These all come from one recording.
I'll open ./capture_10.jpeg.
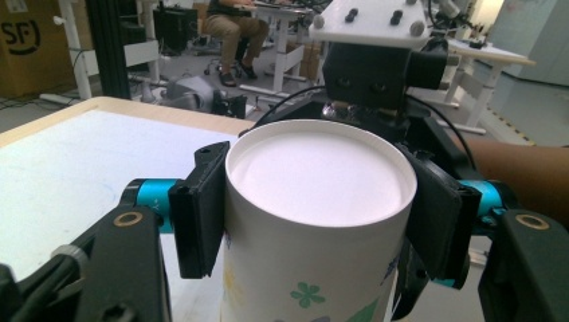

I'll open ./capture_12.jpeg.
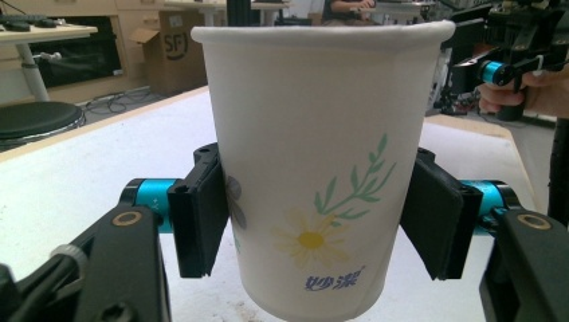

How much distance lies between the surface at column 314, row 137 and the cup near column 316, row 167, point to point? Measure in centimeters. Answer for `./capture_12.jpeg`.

0.7 centimeters

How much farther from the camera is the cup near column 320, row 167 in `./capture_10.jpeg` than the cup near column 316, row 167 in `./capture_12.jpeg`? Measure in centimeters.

2.7 centimeters

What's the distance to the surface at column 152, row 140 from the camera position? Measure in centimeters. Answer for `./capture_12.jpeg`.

37.0 centimeters

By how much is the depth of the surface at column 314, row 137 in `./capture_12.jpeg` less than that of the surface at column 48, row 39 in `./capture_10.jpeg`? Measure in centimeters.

198.0 centimeters

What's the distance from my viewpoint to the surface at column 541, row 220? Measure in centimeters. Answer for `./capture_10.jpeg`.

6.6 centimeters

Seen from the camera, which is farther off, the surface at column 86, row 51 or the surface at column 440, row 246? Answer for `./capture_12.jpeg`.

the surface at column 86, row 51

